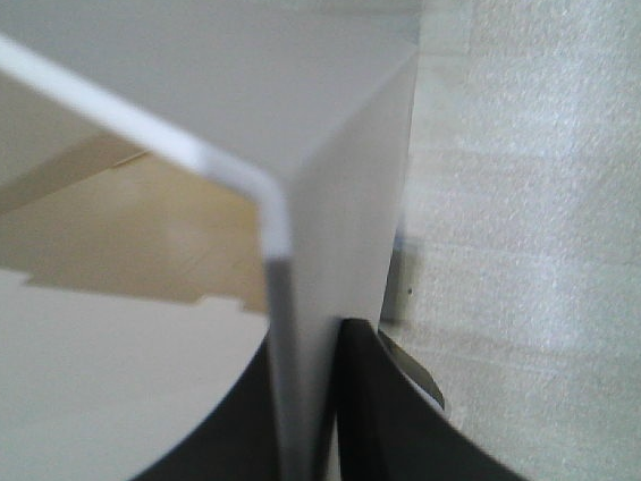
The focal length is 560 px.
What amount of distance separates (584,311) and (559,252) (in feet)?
0.40

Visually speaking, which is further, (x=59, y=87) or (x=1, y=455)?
(x=1, y=455)

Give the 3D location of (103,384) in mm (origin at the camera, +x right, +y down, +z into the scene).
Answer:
(-103, 68, 272)

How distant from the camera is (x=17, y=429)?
26.0 centimetres

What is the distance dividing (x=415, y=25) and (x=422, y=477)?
0.72 metres

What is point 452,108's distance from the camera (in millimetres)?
754

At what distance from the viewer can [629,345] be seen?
75.3 cm

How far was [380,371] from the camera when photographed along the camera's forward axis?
9.4 cm

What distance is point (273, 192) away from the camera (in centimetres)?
6.7

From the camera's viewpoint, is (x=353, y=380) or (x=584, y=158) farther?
(x=584, y=158)

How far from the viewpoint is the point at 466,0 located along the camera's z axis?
64.1 centimetres

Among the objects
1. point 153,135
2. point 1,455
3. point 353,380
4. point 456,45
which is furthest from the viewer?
point 456,45

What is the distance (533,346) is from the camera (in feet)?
2.60

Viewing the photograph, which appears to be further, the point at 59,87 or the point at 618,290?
the point at 618,290

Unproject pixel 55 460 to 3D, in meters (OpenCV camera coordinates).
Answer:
(-0.120, 0.099, 0.260)

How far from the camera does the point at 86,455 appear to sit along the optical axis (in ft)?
0.86

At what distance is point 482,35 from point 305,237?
699mm

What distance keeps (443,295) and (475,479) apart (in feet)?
2.52

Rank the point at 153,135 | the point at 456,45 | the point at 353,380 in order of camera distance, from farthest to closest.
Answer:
the point at 456,45
the point at 353,380
the point at 153,135

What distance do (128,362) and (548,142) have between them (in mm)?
641

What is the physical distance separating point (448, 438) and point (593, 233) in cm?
65.9

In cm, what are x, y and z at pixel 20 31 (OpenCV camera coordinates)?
(-4.5, -3.2, 8.5)

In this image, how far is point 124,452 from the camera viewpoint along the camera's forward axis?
24.9cm
